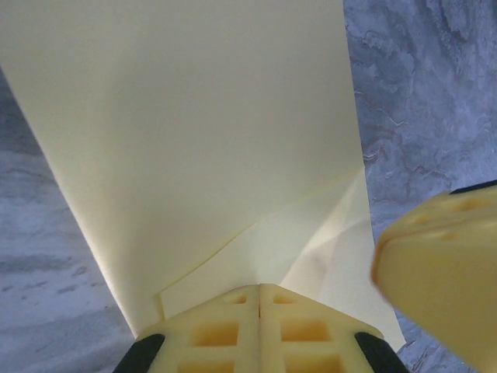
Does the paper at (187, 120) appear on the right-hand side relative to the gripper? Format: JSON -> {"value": false}
